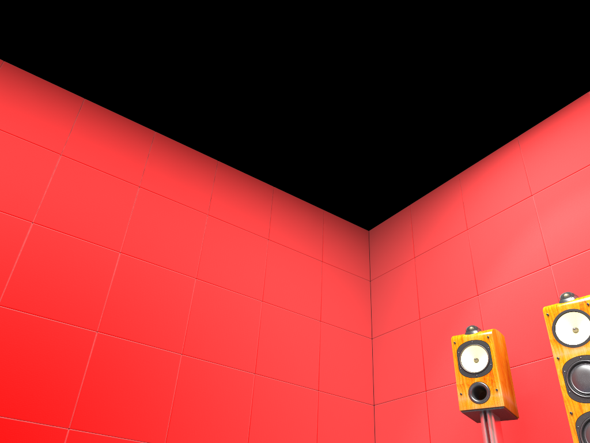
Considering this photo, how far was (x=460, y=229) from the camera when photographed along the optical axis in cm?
359

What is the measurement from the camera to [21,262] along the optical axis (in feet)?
8.88

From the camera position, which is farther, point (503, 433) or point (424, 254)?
point (424, 254)

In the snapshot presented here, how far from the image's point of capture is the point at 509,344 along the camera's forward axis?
293 cm

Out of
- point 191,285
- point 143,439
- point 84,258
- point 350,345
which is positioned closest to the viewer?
point 143,439

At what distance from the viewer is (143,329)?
9.61 ft

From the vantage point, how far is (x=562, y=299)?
2.18 m

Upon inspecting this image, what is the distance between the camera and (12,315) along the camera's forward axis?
2568 millimetres

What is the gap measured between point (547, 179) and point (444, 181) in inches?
34.9

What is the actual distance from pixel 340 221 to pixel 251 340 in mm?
1441

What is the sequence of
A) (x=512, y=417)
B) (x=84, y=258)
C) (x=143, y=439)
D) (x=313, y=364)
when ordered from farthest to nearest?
(x=313, y=364)
(x=84, y=258)
(x=143, y=439)
(x=512, y=417)

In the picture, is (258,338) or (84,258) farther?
(258,338)

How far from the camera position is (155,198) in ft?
11.1

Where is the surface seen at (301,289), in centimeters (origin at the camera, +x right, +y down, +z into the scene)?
(5, 50, 375)

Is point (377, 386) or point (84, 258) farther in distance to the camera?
point (377, 386)

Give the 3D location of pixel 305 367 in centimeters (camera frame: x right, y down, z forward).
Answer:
(7, 99, 346)

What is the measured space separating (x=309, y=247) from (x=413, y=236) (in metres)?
0.82

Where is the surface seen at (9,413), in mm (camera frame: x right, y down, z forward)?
(-1330, 892, 2380)

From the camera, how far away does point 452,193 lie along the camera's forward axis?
3.79 m

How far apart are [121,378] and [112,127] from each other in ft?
5.39

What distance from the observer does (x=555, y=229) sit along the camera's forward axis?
295 centimetres

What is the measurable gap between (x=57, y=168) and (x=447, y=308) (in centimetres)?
263

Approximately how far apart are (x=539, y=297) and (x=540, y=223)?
1.51 ft
